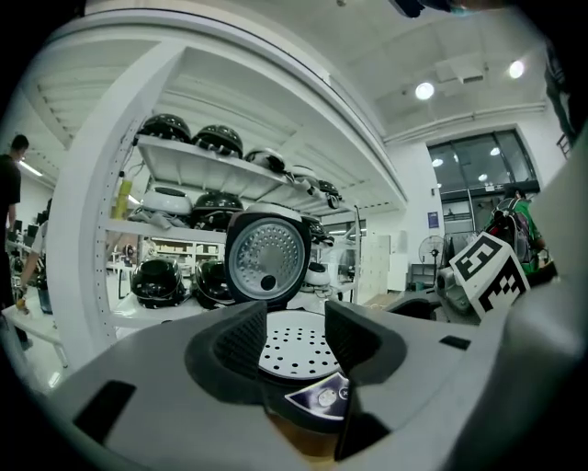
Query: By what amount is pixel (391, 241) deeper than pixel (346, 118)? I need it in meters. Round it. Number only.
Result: 2.4
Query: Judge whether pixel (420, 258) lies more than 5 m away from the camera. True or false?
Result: False
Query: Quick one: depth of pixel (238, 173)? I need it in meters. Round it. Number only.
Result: 0.8
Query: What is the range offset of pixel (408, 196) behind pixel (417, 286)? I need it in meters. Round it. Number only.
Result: 0.6
